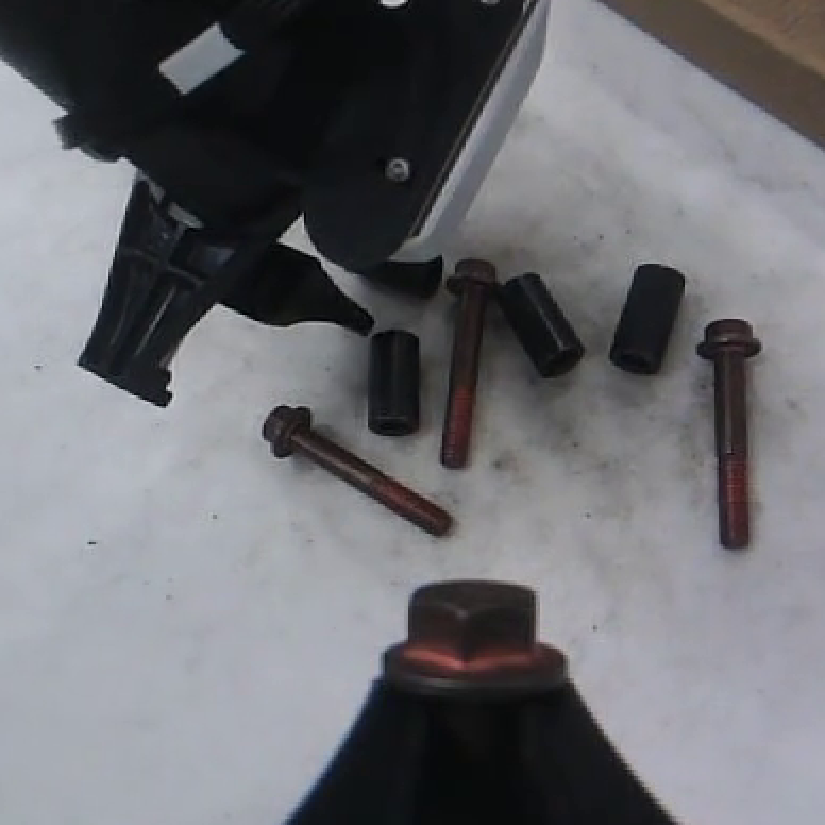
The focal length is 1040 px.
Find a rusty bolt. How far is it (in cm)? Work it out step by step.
Pixel: (475, 275)
Edge pixels: (465, 467), (472, 261)
Span in pixels = sqrt((472 - 465)^2 + (467 - 261)^2) = 206 px
Actual span: about 7.3 cm
Distance from the camera = focal length * actual span / span in pixels = 1040 * 7.3 / 206 = 36.9 cm
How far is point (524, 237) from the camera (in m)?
0.38
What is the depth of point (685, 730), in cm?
31.9
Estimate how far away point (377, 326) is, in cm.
38.5
